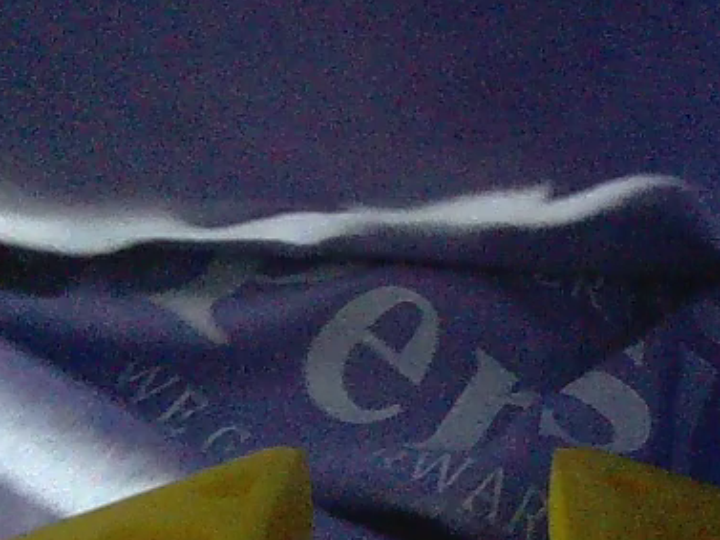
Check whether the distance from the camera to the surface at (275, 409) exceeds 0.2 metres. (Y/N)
N
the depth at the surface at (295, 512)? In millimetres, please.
87 millimetres
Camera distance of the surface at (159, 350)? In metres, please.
0.135 metres
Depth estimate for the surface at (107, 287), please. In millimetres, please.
139 millimetres
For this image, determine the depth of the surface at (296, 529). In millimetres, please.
89 millimetres
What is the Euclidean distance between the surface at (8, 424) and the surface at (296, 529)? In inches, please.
2.3 inches
